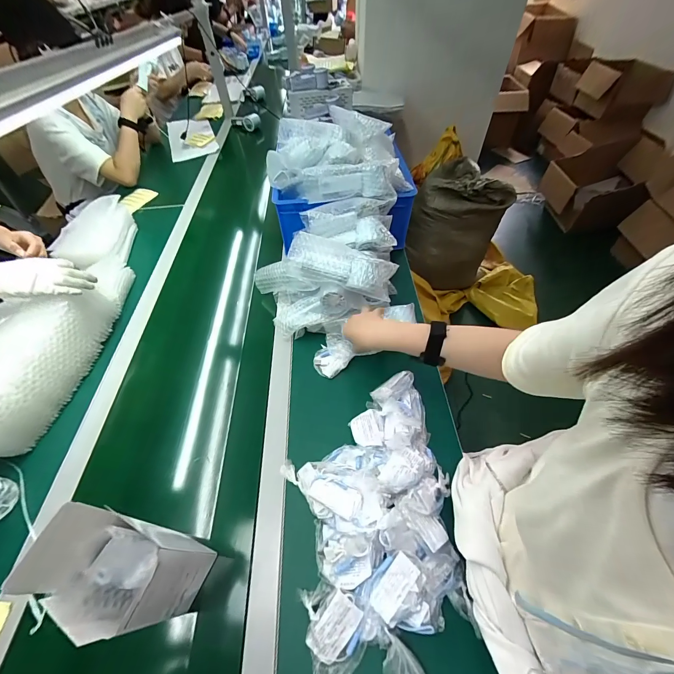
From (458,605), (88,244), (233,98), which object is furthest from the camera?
(233,98)

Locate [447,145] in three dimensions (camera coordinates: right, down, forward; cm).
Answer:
(55.5, -95.7, 155.5)

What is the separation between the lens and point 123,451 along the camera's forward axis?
101.5 centimetres

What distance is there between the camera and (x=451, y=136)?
153.7 cm

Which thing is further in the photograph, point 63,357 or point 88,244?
point 88,244

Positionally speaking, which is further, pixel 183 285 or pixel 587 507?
pixel 183 285

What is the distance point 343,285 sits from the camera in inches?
23.75

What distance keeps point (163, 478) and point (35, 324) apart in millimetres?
699

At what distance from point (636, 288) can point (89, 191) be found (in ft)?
5.373

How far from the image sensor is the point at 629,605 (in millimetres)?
180

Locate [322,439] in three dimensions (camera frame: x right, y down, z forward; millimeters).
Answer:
(-35, 253, 770)

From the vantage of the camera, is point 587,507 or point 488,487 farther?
point 488,487

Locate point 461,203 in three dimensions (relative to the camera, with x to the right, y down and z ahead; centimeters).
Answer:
(57.6, -61.6, 143.3)

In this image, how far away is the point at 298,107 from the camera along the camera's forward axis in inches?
50.30

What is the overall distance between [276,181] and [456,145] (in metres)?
1.235

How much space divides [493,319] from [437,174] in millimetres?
791

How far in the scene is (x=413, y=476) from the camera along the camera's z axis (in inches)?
17.84

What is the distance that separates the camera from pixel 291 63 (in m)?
1.444

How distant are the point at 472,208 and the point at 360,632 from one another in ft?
5.111

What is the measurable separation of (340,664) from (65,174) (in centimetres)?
160.8

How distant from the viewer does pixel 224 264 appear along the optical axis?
5.765ft

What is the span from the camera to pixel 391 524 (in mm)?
408

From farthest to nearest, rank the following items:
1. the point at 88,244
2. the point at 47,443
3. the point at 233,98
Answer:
the point at 233,98 → the point at 88,244 → the point at 47,443
